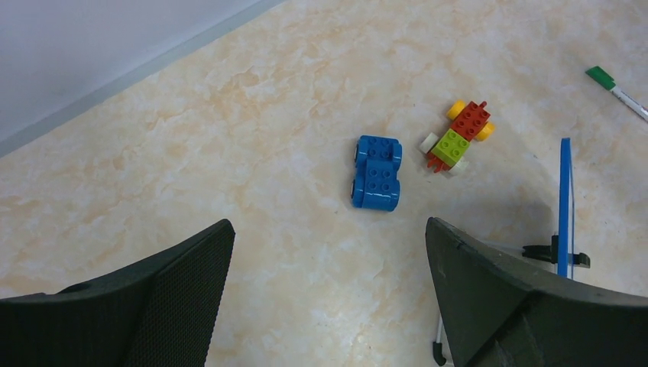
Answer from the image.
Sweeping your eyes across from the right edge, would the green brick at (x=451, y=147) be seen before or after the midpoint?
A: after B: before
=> B
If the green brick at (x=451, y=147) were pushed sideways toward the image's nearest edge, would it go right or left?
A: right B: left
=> A
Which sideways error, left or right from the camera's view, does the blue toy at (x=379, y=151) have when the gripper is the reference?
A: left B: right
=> B
